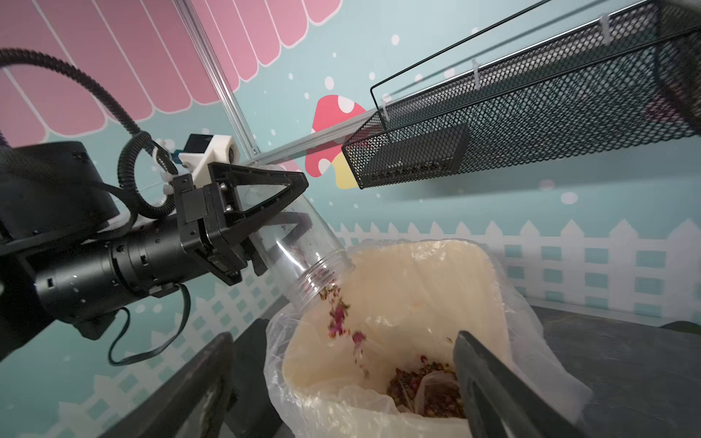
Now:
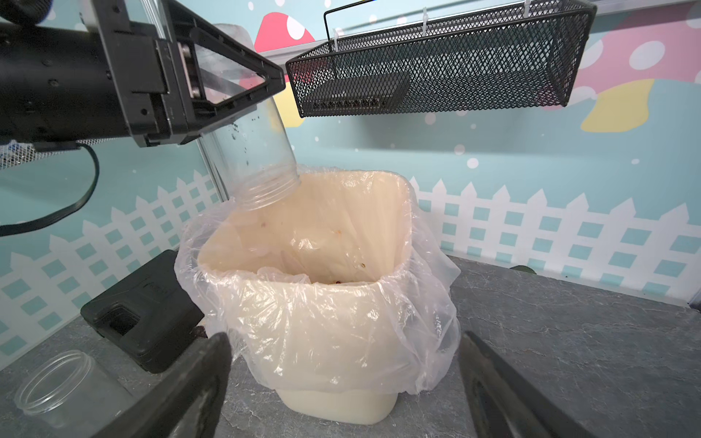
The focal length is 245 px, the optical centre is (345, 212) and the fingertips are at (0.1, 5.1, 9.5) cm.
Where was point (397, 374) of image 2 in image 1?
out of view
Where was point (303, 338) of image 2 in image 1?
out of view
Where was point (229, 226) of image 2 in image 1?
[306, 324]
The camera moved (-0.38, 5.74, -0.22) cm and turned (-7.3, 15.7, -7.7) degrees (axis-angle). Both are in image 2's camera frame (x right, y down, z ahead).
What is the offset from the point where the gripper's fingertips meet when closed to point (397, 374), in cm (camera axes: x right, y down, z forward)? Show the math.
Same point in image 1: out of view, so can't triangulate
Depth by eye ≈ 17.6 cm
Right of the camera ≈ 3.7 cm
Down from the camera ≈ 10.9 cm
Offset = (right, down, depth) − fingertips = (3.7, 10.9, 17.6) − (0.1, 5.1, 9.5) = (3.6, 5.8, 8.1) cm
Would the fingertips close on that exact spot? no
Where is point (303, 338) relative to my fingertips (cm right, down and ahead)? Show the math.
Same point in image 1: out of view, so can't triangulate
Depth by eye ≈ 17.7 cm
Right of the camera ≈ -3.0 cm
Down from the camera ≈ 8.5 cm
Offset = (right, down, depth) − fingertips = (-3.0, 8.5, 17.7) − (0.1, 5.1, 9.5) = (-3.1, 3.4, 8.2) cm
Would the fingertips close on that exact spot? no
